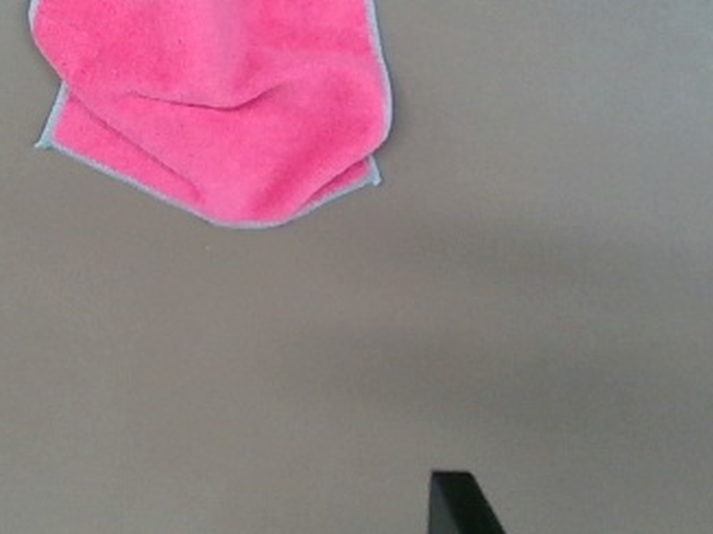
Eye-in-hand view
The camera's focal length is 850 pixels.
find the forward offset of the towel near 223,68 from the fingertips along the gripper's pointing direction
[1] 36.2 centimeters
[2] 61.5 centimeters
1
